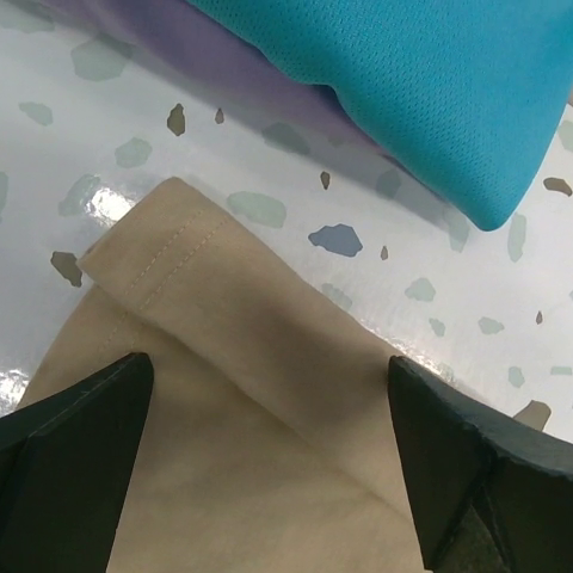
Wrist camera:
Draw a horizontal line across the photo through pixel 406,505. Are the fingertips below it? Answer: no
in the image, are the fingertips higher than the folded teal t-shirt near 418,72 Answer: no
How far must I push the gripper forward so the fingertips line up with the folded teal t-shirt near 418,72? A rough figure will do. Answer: 0.03 meters
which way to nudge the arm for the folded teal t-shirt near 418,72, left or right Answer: right
